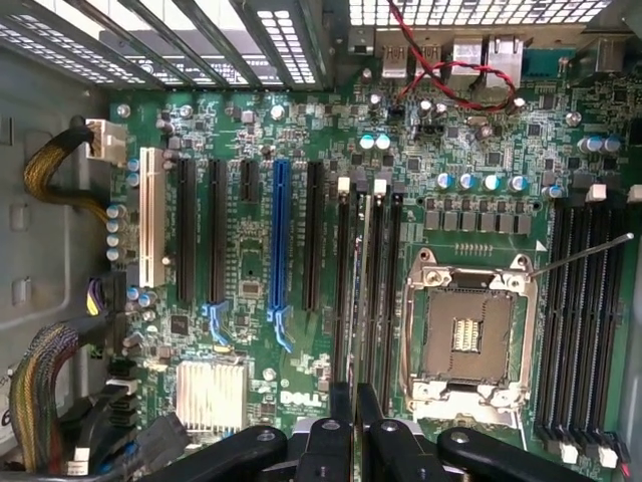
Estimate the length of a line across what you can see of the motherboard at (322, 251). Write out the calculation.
Real span ≈ 31.7 cm
Edges: (108, 240), (632, 269)
Span in the image = √((632 − 108)² + (269 − 240)²) = 525 px
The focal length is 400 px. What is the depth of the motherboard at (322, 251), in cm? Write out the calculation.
Distance from the camera = focal length × real span / span in the image = 400 × 31.7 / 525 = 24.2 cm
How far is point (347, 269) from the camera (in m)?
0.24
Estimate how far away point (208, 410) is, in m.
0.25
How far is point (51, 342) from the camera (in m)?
0.19
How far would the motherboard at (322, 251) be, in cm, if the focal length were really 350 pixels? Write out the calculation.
Distance from the camera = focal length × real span / span in the image = 350 × 31.7 / 525 = 21.1 cm
